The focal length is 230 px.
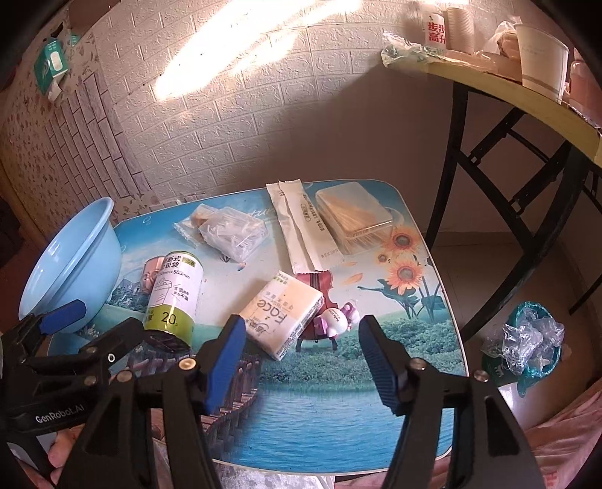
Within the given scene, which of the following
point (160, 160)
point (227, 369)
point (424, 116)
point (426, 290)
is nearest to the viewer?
point (227, 369)

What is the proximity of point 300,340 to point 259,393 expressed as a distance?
0.055 m

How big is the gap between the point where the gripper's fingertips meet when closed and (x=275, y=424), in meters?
0.087

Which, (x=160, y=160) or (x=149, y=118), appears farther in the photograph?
(x=160, y=160)

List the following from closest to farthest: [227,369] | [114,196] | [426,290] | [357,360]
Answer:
[227,369], [357,360], [426,290], [114,196]

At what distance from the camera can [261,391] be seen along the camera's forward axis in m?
0.154

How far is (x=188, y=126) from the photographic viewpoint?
0.585m

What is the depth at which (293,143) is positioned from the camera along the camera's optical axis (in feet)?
2.094

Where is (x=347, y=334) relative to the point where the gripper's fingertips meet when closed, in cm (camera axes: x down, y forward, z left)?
(2.6, 4.9, -3.6)

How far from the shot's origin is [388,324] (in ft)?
0.584

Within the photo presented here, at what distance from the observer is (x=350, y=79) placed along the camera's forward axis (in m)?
0.470

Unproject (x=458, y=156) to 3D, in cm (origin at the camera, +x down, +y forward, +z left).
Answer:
(-26.8, 46.0, -41.2)

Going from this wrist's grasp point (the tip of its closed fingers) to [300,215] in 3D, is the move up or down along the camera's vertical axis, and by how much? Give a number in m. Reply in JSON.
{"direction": "up", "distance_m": 0.089}

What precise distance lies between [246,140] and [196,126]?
0.175 m

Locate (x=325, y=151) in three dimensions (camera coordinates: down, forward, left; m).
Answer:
(-0.329, 0.649, -0.073)

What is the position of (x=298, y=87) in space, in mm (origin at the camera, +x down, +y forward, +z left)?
(-466, 501, 10)

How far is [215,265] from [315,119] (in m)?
0.534

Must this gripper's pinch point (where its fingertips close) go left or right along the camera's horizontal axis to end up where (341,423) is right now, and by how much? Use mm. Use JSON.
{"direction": "right", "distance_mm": 27}

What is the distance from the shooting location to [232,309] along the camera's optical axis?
21.1 centimetres

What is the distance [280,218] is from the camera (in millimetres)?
278

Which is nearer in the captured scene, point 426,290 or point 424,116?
point 426,290

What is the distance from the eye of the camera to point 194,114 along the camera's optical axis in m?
0.555

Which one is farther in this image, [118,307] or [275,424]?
[118,307]

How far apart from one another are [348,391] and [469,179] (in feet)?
2.859

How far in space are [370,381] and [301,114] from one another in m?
0.655

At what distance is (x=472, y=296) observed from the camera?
73.4 cm

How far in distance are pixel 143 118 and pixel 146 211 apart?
44.8 cm
